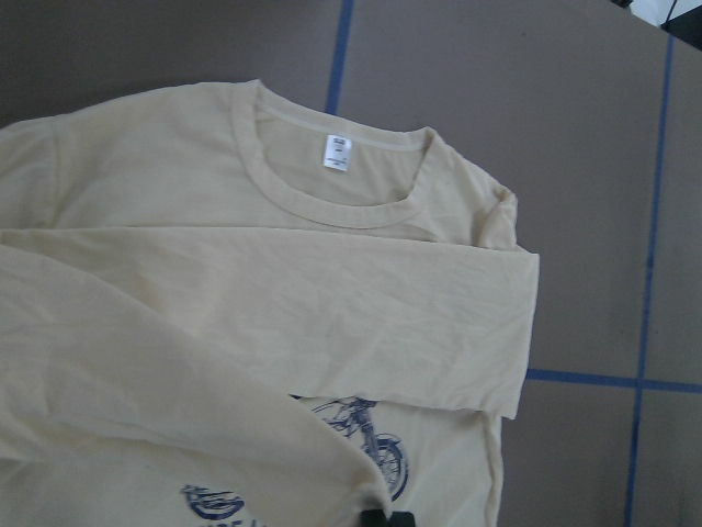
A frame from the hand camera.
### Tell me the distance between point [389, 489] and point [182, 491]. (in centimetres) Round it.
roughly 16 cm

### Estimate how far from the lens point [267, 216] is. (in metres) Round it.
roughly 0.38 m

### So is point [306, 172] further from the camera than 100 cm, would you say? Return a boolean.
false

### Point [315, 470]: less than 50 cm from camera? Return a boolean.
true

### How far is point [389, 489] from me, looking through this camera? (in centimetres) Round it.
roughly 41 cm

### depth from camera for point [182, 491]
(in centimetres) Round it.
roughly 34 cm

